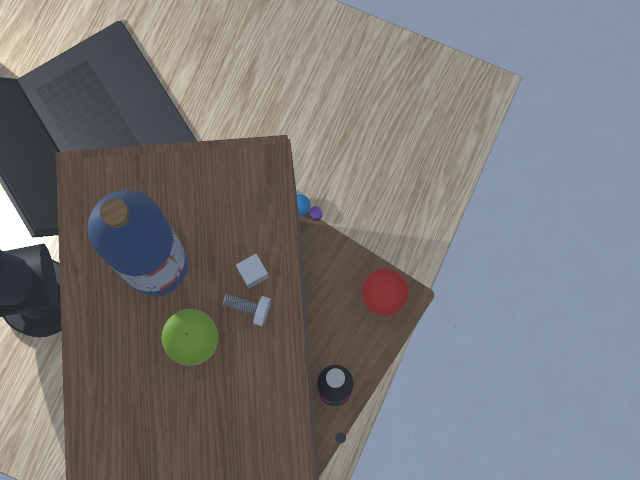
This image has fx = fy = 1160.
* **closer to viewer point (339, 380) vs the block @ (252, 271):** the block @ (252, 271)
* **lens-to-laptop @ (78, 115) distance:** 2.16 m
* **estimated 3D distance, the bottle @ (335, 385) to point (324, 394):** 0.09 m
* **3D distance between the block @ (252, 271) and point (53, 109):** 0.81 m
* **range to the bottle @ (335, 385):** 1.83 m
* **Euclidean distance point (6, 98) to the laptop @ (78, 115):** 0.13 m
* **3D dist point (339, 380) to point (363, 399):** 0.24 m
